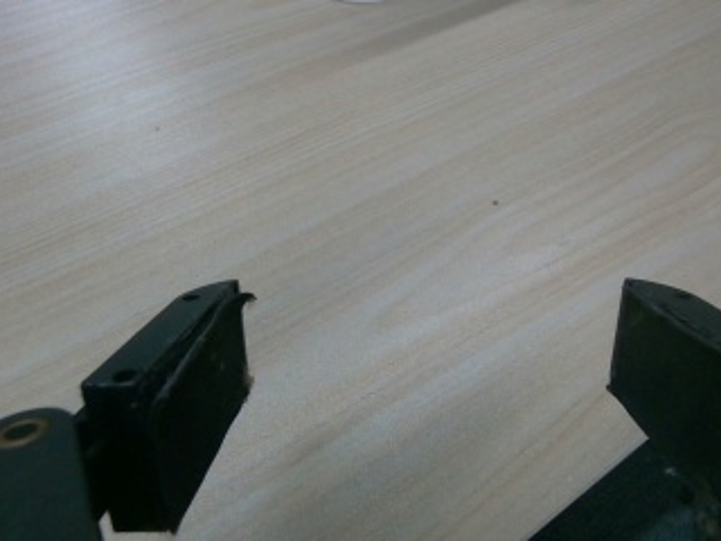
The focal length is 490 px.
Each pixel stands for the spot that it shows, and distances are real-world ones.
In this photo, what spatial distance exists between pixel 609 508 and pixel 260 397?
9.3cm

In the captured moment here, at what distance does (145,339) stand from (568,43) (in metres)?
0.223

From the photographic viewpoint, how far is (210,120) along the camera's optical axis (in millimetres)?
195

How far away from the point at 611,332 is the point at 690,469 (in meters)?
0.075

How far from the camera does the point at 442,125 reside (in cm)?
19.1

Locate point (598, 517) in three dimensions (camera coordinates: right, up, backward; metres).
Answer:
(0.058, -0.060, -0.115)

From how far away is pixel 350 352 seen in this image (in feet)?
0.461

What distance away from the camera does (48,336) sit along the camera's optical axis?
0.147 m

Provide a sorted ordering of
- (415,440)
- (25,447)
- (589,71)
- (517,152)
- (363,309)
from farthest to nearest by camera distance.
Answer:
(589,71) > (517,152) > (363,309) > (415,440) > (25,447)

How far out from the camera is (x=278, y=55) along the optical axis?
8.53 inches

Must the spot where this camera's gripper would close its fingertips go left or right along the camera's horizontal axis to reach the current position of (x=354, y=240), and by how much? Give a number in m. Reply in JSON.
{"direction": "left", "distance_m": 0.019}

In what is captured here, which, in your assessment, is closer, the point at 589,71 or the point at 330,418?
the point at 330,418

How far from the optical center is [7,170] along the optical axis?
183 millimetres

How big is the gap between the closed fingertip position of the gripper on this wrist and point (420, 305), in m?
0.035

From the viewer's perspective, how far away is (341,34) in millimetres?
224

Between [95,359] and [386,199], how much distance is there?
0.101 meters

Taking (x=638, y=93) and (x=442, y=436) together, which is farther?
(x=638, y=93)

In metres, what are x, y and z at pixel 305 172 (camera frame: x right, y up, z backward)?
(-0.020, 0.035, -0.179)

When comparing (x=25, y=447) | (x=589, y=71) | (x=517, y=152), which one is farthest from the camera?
(x=589, y=71)

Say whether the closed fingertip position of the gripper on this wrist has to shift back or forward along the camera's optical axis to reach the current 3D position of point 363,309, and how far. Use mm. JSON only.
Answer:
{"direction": "forward", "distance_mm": 35}

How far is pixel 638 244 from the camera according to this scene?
0.157 metres

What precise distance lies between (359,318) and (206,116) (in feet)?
0.355

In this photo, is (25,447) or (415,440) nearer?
(25,447)

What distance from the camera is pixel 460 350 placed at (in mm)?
140

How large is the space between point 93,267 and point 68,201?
0.103 ft

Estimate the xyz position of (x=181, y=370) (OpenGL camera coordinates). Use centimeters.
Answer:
(-2.6, -1.5, -7.3)

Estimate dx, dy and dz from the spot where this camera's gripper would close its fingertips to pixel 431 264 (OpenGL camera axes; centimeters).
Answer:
(0.6, 0.9, -4.3)
